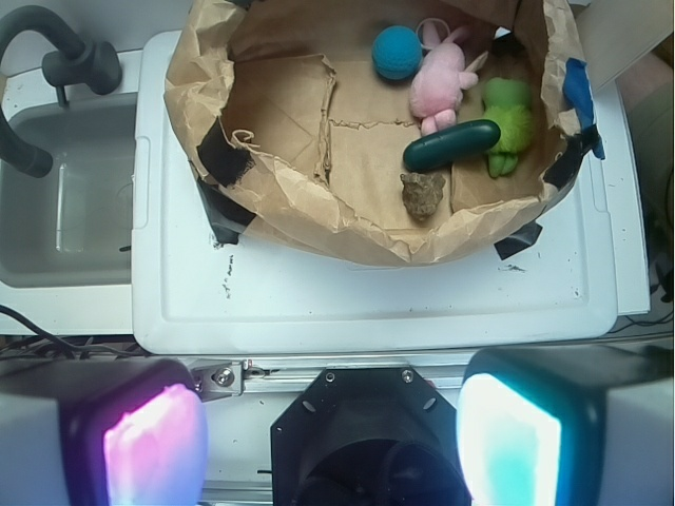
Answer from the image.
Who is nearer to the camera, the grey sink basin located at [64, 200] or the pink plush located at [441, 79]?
The pink plush

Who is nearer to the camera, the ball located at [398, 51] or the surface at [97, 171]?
The ball located at [398, 51]

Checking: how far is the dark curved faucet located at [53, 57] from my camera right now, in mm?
Roughly 283mm

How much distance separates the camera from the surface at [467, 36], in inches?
Roughly 10.9in

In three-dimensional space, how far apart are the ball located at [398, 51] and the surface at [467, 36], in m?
Roughly 0.068m

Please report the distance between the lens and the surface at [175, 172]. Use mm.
Roughly 300mm

